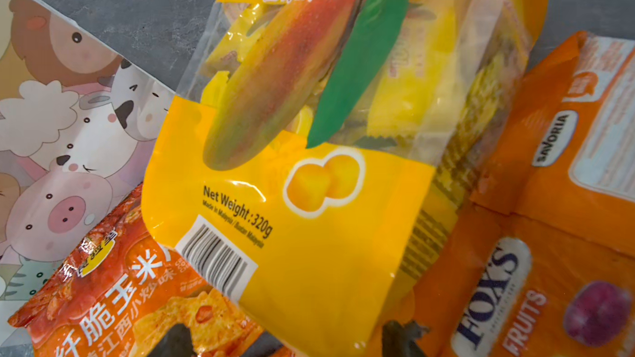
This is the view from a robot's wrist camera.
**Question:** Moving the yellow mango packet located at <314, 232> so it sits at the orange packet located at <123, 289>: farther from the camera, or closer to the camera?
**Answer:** Farther

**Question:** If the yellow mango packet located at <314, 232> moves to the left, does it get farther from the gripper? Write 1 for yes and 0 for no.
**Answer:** 0

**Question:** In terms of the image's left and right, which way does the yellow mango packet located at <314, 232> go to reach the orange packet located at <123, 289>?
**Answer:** Left

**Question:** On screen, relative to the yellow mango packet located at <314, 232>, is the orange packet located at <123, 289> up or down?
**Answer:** Down

